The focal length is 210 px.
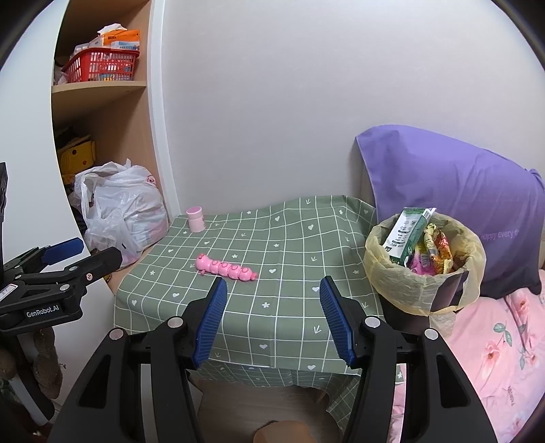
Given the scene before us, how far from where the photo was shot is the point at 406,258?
312 mm

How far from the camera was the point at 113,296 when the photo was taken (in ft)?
1.233

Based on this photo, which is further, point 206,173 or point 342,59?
point 206,173

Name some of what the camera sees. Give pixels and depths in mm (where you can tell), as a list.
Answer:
- pink caterpillar toy (225, 268): 443 mm
- pink cup (195, 220): 600 mm
- purple pillow (460, 198)
- yellow bag (402, 276): 266 mm
- green-white carton (405, 235): 342 mm
- green checked cloth (290, 252): 516 mm

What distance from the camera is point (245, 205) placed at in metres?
0.682

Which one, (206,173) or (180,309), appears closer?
(180,309)

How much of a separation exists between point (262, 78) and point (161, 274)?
579mm

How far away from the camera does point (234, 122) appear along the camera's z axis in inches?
21.58

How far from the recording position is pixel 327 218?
0.547m

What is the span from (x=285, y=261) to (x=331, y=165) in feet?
1.023

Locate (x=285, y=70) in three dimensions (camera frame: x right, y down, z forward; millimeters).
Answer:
(37, -433, 455)

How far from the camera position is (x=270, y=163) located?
1.973ft

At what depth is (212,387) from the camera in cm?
82.6

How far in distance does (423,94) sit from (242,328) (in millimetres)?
778

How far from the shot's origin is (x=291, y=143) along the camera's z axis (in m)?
0.565

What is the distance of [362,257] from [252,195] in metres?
0.381

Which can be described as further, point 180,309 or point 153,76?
point 153,76

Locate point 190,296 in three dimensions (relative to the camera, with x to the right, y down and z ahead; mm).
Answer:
(-169, 140, 397)
